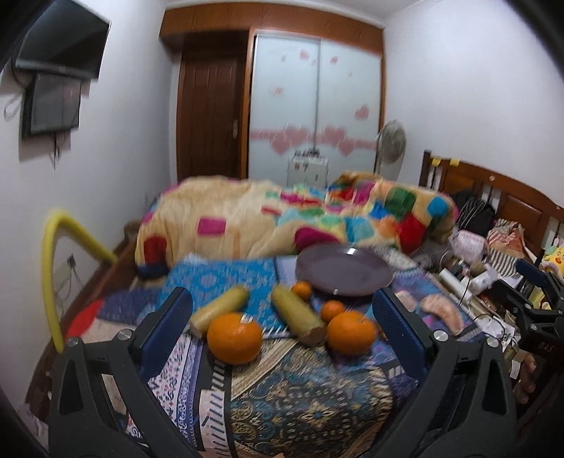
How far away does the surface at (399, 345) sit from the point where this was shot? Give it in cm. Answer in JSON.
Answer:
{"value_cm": 7.6}
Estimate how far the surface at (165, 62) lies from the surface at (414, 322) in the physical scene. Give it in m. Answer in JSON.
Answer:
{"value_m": 2.952}
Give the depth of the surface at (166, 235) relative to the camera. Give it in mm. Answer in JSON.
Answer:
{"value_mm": 656}
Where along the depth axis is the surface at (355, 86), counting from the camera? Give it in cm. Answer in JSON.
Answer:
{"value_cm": 191.1}
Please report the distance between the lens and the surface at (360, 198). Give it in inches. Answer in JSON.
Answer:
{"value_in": 41.3}
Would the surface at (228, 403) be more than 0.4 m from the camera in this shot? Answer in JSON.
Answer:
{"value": false}
